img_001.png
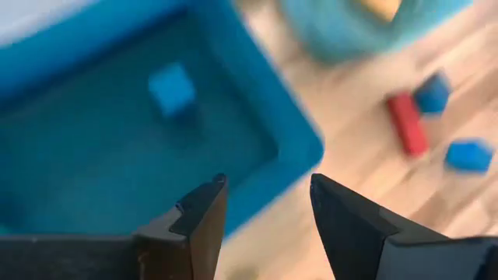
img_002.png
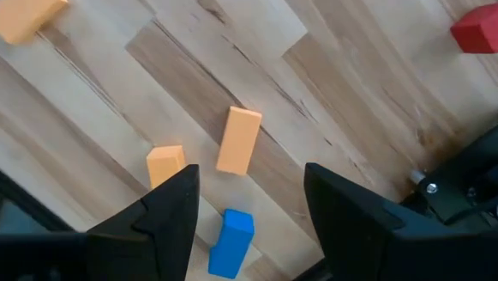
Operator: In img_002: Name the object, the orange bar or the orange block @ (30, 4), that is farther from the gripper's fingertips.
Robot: the orange block
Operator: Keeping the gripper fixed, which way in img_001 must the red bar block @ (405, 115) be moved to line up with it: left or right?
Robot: left
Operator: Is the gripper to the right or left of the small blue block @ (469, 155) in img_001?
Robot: left
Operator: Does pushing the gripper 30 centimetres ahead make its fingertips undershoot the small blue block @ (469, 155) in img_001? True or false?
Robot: false
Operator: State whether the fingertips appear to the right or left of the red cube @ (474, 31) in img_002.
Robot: left
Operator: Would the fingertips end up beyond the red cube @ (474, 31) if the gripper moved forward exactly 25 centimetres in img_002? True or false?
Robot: true
